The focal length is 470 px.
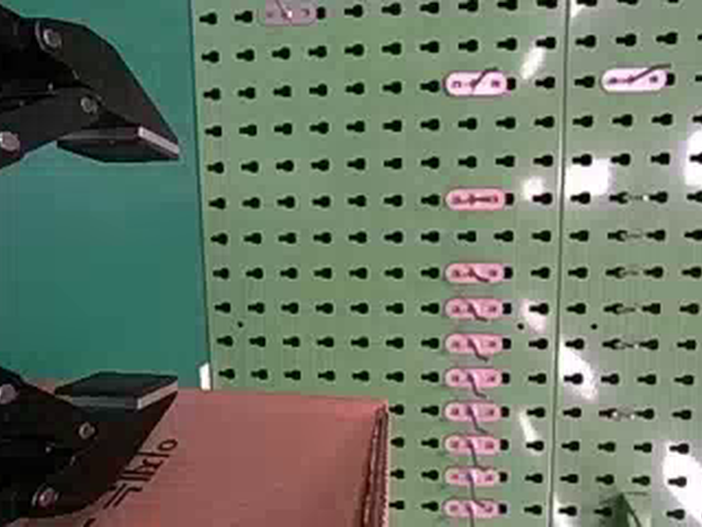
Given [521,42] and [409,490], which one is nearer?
[521,42]

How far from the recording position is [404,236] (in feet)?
2.155

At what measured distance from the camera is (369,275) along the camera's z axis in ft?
2.204

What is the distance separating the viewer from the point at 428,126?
0.665 m

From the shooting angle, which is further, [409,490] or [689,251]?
[409,490]

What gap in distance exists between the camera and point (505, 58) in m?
0.608

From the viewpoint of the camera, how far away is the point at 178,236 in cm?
67.6

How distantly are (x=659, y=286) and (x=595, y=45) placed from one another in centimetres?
33.2

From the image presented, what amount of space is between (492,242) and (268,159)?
0.332 metres

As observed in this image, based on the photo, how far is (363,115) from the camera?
644 millimetres

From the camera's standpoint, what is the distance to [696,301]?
24.07 inches

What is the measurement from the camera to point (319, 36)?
2.098 feet

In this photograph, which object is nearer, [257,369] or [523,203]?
[523,203]

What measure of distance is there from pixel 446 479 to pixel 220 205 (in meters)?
0.525

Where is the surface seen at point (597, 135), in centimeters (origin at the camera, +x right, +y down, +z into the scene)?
(32.5, -16.9, 60.3)

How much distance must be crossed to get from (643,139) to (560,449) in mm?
445

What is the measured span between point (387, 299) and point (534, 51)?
0.383 metres

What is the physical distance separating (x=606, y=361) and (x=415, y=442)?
29.7cm

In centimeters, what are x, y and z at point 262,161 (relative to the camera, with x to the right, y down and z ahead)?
(-12.3, -14.3, 67.2)

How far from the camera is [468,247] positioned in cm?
64.7

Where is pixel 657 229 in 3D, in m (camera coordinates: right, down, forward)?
(0.409, -0.046, 0.606)
